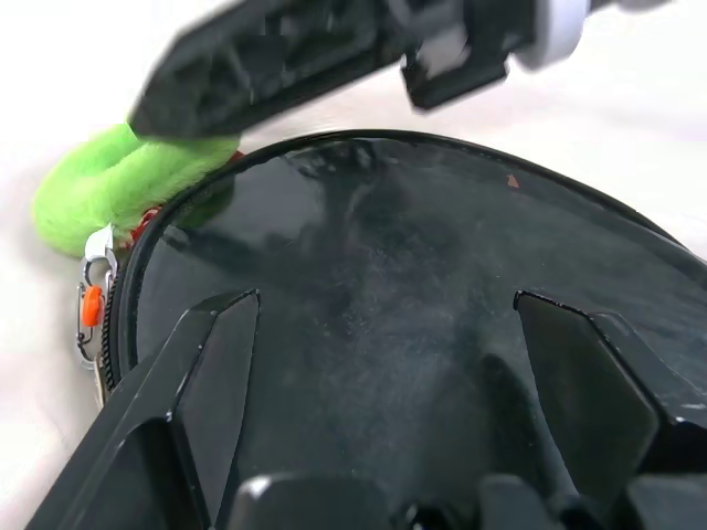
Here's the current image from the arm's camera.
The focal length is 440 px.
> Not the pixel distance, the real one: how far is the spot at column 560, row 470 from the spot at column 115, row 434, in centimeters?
Somewhere around 8.8 centimeters.
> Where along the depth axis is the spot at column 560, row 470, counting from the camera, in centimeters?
Somewhere near 9.4 centimeters.
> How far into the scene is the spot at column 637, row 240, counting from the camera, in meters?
Close to 0.155 meters.
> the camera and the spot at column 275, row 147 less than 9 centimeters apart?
Nope.
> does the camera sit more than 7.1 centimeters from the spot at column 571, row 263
Yep.
